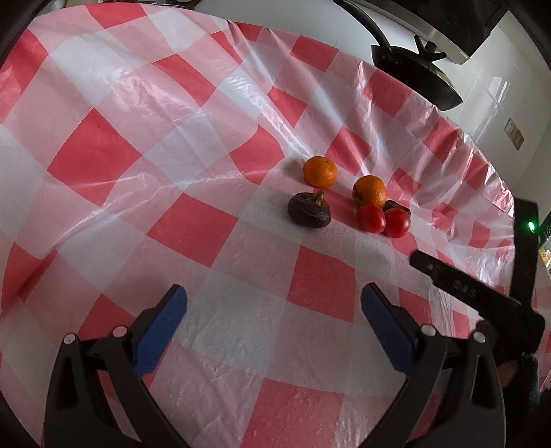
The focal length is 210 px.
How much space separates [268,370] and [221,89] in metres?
0.231

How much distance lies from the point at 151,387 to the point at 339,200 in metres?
0.257

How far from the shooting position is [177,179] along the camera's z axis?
16.7cm

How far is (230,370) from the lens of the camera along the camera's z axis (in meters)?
0.098

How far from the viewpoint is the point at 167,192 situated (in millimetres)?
165

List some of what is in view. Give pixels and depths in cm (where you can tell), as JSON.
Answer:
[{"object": "red-and-white checked tablecloth", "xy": [172, 145], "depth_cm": 14.1}, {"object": "lid", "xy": [428, 63]}]

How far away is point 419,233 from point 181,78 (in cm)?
36.1

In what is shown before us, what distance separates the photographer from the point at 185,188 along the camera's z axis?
0.177 metres

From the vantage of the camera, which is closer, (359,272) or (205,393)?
(205,393)

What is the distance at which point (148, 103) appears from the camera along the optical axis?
0.106 m

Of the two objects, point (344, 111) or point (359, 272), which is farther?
point (344, 111)

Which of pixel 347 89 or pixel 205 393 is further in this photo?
pixel 347 89

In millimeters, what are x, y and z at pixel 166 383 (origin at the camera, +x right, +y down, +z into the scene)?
(-59, 84, 80)

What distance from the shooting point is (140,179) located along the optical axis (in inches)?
5.46

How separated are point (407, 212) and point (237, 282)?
0.788 ft

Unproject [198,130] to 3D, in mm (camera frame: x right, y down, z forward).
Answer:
(-61, -77, 149)

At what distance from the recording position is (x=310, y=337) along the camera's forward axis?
12.7 cm

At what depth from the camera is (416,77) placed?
0.327m
